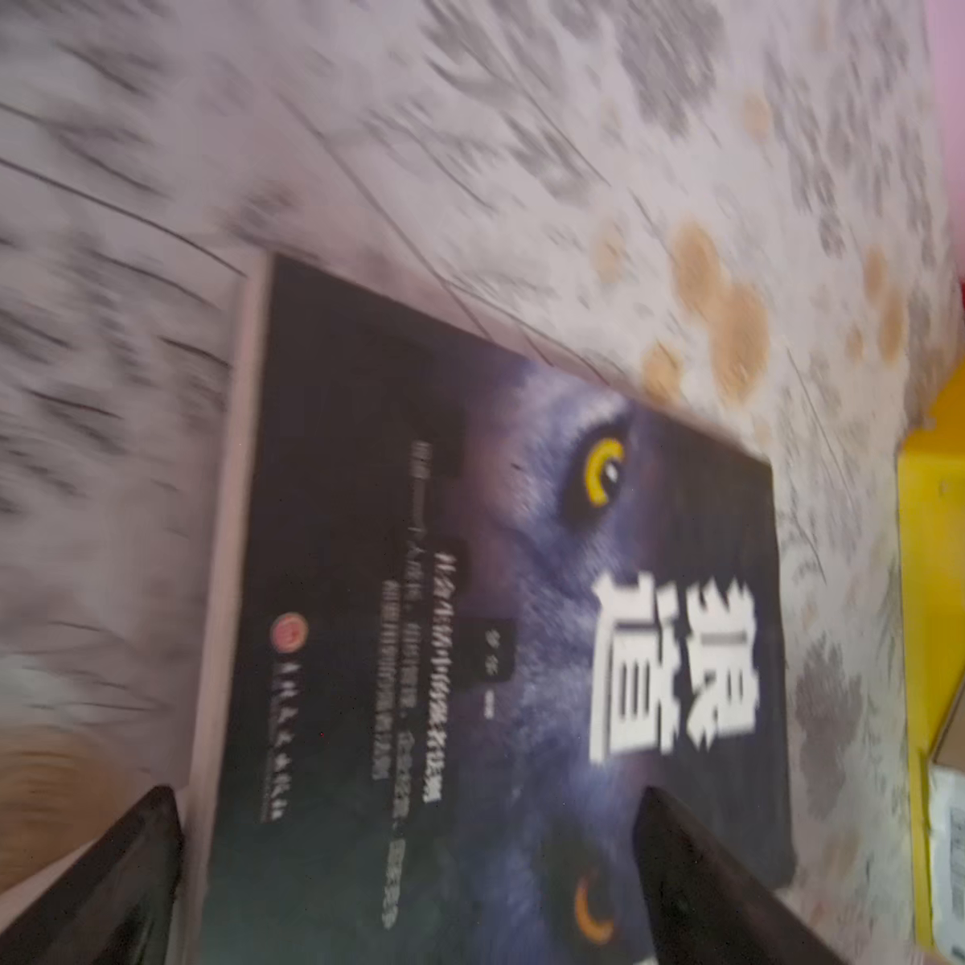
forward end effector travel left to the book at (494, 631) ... 3.8 centimetres.
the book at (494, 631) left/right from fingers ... 2.1 centimetres right.
